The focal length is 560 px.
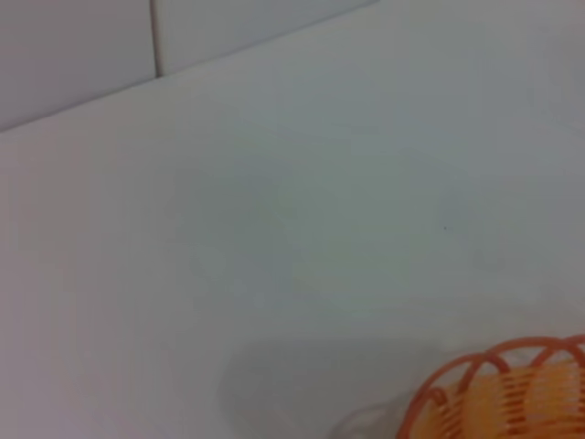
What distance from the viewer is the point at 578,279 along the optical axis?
298mm

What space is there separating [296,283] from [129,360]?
0.286ft

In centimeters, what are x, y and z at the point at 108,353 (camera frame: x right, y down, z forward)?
(-7.9, 5.8, 24.8)

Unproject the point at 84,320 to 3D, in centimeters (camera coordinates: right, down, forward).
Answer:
(-9.3, 4.5, 25.8)

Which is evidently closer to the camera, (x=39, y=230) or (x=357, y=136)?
(x=39, y=230)

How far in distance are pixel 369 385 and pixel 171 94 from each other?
0.764 ft

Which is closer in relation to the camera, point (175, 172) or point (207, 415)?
point (207, 415)

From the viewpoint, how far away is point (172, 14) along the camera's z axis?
1.166 feet

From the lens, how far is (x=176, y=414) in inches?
9.14

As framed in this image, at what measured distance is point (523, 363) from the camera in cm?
26.0

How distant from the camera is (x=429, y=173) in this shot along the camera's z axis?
34.5cm

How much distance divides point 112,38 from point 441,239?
0.747 feet

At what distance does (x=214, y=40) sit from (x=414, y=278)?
221mm

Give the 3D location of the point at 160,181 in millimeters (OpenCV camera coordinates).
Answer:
(-72, -23, 321)

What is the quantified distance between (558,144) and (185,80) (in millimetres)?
256

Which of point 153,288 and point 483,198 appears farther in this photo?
point 483,198

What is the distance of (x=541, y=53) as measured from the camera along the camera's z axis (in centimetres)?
45.1

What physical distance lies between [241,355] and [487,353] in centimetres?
11.5

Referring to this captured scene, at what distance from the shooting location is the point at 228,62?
0.406m

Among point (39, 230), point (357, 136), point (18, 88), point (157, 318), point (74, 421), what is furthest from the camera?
point (357, 136)

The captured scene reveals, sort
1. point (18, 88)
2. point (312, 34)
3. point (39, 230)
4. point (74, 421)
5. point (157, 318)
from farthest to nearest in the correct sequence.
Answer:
point (312, 34), point (18, 88), point (39, 230), point (157, 318), point (74, 421)

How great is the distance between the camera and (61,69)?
33.2 cm

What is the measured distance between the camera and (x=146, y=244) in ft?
0.951
